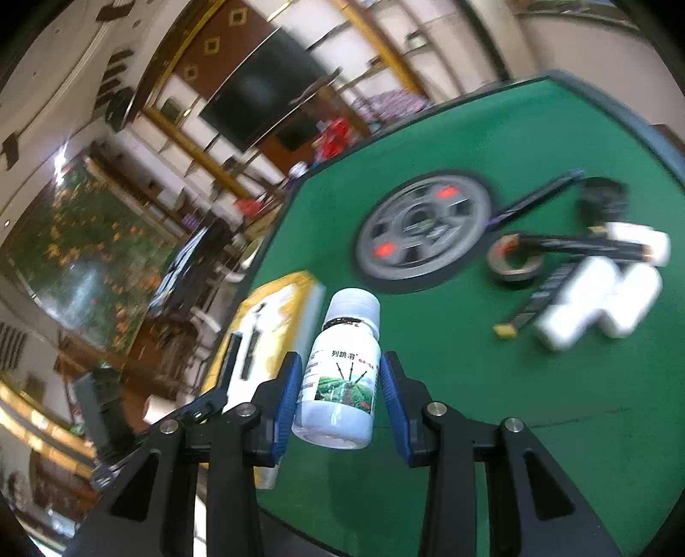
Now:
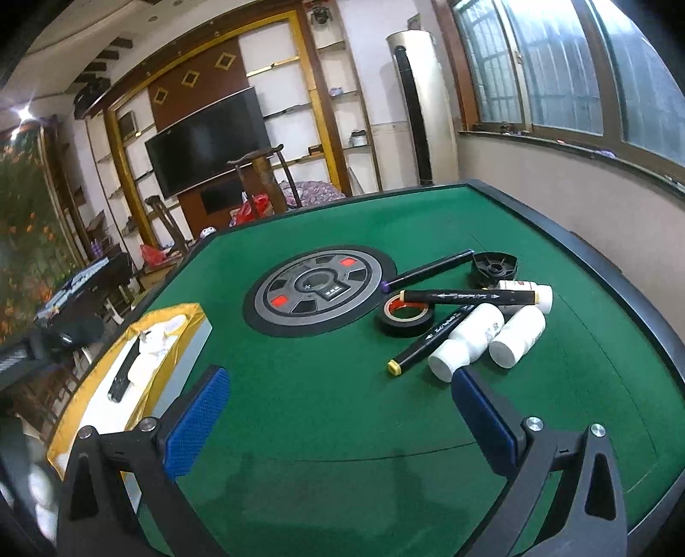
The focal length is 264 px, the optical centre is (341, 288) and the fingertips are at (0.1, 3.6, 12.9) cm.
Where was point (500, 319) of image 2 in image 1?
[613, 275]
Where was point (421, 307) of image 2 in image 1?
[532, 254]
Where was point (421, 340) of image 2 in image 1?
[534, 298]
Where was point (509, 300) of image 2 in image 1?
[621, 253]
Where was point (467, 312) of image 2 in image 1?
[579, 264]
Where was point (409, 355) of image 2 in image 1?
[522, 318]
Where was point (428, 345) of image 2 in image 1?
[541, 304]
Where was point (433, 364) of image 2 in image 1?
[545, 331]
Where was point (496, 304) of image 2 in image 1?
[608, 257]
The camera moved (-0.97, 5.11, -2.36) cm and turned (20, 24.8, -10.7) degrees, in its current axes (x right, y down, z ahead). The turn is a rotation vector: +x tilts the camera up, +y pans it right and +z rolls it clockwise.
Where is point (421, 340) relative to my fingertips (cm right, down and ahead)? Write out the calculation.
Match in image 1: (534, 298)
Lens distortion: large, but it mostly cancels out here
Without the rotation = (534, 298) rotated by (-20, -24.8, 10.7) degrees = (390, 409)
Disparity in y = 409 - 340 = 69 px
Pixels from centre = 409 - 288 = 121 px
Depth = (focal length × move down - pixels from centre × move ahead) / disparity = (264 × 5.11 - 121 × (-2.36)) / 69 = (1349.04 - (-285.56)) / 69 = 1634.6 / 69 = 23.7 cm
Right of the camera ≈ 7.6 cm
Down from the camera ≈ 4.9 cm
From the fingertips = (right, down, depth) - fingertips = (7.6, 4.9, 23.7) - (0.1, 3.6, 12.9) = (7.5, 1.3, 10.8) cm
Would the fingertips close on that exact spot? no
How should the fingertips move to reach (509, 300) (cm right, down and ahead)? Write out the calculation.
Match in image 1: (621, 253)
Lens distortion: large, but it mostly cancels out here
Without the rotation = (621, 253) rotated by (-20, -24.8, 10.7) degrees = (447, 376)
Disparity in y = 376 - 300 = 76 px
Pixels from centre = 376 - 288 = 88 px
Depth = (focal length × move down - pixels from centre × move ahead) / disparity = (264 × 5.11 - 88 × (-2.36)) / 76 = (1349.04 - (-207.68)) / 76 = 1556.72 / 76 = 20.5 cm
Right of the camera ≈ 15.3 cm
Down from the camera ≈ 1.0 cm
From the fingertips = (right, down, depth) - fingertips = (15.3, 1.0, 20.5) - (0.1, 3.6, 12.9) = (15.2, -2.6, 7.6) cm
Would the fingertips close on that exact spot? no
